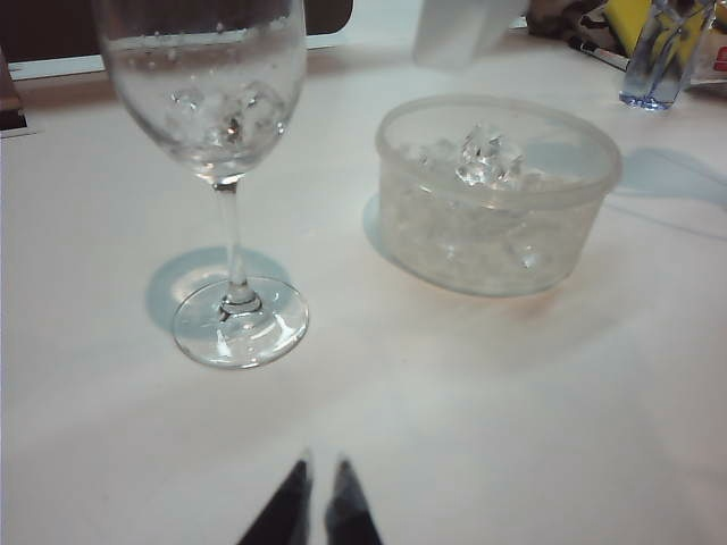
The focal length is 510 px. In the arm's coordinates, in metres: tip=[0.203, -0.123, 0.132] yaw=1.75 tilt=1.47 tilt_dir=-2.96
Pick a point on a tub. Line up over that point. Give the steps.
Tub: pixel (496, 199)
Spot straight below the gripper: below the picture
Gap right in the picture ≈ 0.073 m
Gap up in the picture ≈ 0.198 m
Picture right, in the arm's axes = (cos(yaw), sin(yaw)) = (cos(1.75), sin(1.75)) = (-0.178, 0.984)
Picture up, in the arm's axes = (-sin(yaw), cos(yaw)) = (-0.984, -0.178)
Move = gap right × picture right + gap up × picture up = 0.073 × (-0.178, 0.984) + 0.198 × (-0.984, -0.178) = (-0.208, 0.037) m
Goal = tip + move = (0.203, -0.123) + (-0.208, 0.037) = (-0.005, -0.086) m
Length of the move = √((-0.208)² + 0.037²) = 0.211 m
Lined up before moving (within 0.02 m)? 0.211 ≥ 0.02, so no
